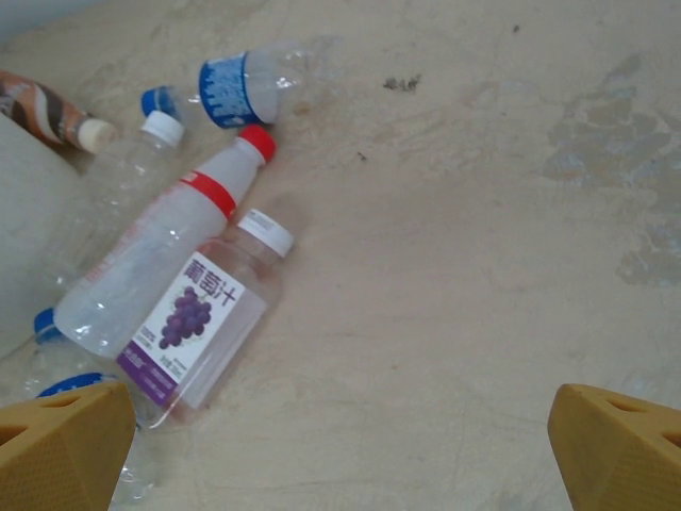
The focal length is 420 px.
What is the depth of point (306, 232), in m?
0.325
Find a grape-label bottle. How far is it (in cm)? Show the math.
Location: (226, 286)
Edges: (149, 398), (272, 220)
Size in the image = √((272 - 149)² + (398 - 220)²) = 216 px
True size ≈ 13.9 cm
Distance = focal length · true size / size in the image = 420 · 13.9 / 216 = 27.0 cm
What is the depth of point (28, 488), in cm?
6.5
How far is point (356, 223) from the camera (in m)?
0.316
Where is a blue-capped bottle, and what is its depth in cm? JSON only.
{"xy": [259, 85], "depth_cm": 32.4}
